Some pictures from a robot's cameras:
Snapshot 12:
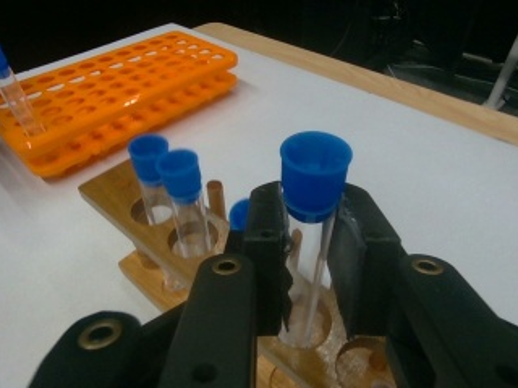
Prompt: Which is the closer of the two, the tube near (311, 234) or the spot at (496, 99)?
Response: the tube near (311, 234)

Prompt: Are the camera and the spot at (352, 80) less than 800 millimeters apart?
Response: yes

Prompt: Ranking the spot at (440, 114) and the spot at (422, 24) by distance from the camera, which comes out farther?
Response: the spot at (422, 24)

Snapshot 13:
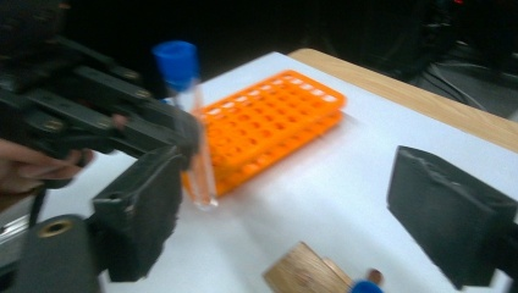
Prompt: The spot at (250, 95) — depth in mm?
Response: approximately 392 millimeters

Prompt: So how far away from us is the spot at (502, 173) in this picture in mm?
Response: approximately 302 millimeters

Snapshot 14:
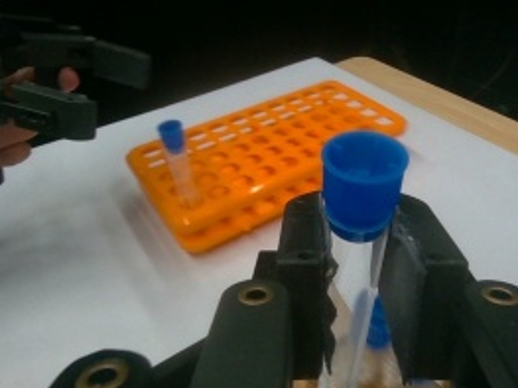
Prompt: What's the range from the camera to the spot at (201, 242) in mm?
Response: approximately 343 millimeters

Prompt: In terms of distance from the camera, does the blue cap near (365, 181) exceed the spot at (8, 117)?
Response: no

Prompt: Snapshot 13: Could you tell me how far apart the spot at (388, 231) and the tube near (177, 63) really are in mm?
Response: approximately 253 millimeters

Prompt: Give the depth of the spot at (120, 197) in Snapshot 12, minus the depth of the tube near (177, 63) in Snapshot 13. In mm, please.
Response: 62 millimeters

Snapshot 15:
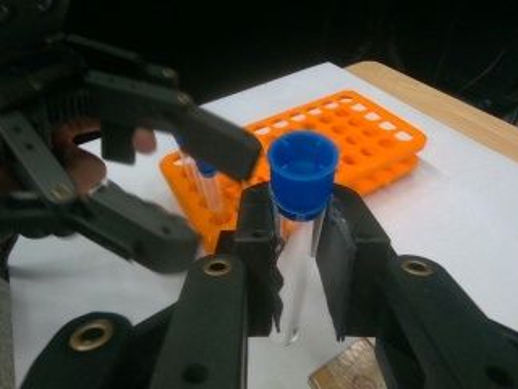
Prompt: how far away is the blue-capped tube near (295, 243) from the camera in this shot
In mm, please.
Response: approximately 81 millimeters

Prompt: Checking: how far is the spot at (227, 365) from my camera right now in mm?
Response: approximately 43 millimeters

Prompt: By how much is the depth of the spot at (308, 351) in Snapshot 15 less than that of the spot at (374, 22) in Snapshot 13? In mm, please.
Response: 1125 millimeters

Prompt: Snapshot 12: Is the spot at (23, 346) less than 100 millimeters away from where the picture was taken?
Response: no

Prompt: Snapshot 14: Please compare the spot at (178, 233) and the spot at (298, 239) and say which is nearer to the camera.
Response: the spot at (298, 239)

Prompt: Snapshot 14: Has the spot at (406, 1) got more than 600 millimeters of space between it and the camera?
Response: yes

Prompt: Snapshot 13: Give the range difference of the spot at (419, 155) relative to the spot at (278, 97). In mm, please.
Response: approximately -301 millimeters

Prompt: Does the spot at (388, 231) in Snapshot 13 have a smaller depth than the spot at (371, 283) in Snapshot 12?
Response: no

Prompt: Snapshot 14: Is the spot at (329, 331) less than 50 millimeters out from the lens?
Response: no

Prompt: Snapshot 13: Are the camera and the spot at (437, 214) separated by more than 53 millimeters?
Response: yes

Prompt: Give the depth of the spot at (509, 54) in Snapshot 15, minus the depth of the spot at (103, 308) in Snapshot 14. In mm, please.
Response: 952 millimeters

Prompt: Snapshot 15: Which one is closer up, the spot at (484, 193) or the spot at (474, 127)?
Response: the spot at (484, 193)

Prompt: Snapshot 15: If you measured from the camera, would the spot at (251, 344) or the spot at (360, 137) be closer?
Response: the spot at (251, 344)

